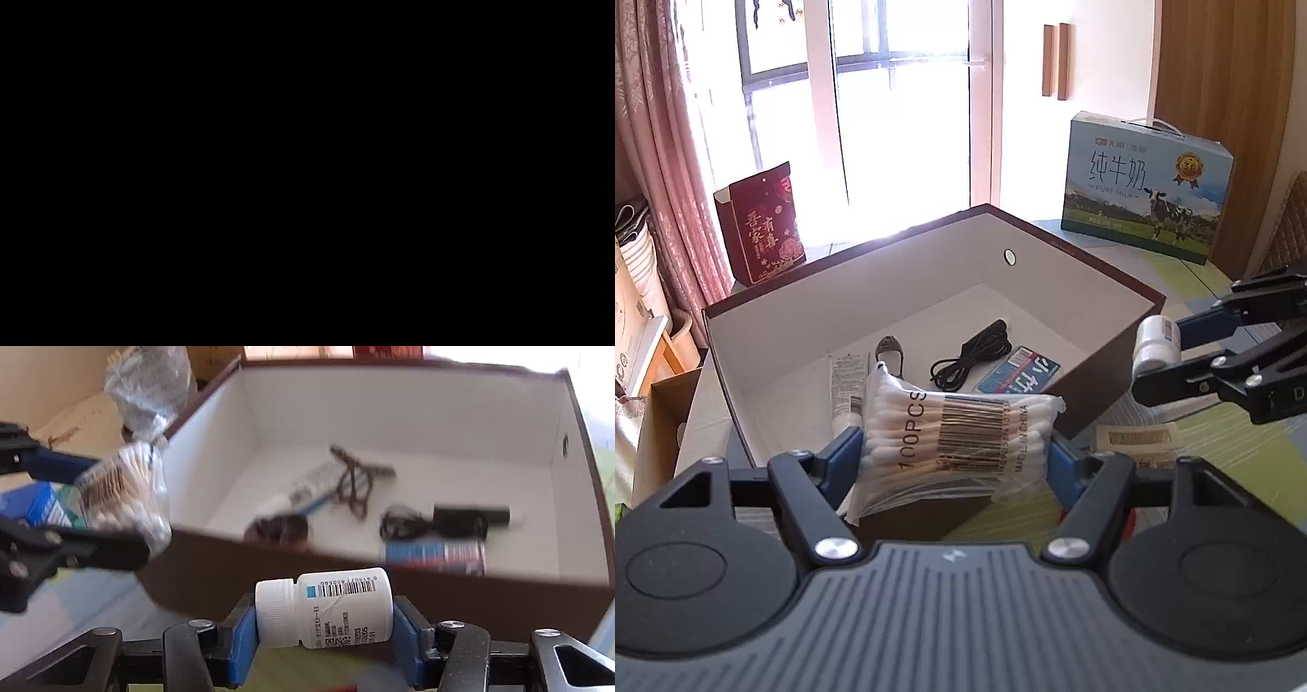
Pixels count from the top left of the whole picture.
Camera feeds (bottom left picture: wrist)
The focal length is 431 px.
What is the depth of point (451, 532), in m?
0.336
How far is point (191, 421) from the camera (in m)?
0.371
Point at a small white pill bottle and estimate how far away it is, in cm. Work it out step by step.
Position in the image: (326, 610)
Edge pixels: (320, 572), (327, 647)
Size in the image = √((327 − 320)² + (647 − 572)²) = 75 px
Physical size ≈ 2.2 cm
Distance = focal length × physical size ÷ size in the image = 431 × 2.2 ÷ 75 = 12.6 cm
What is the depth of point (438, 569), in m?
0.192
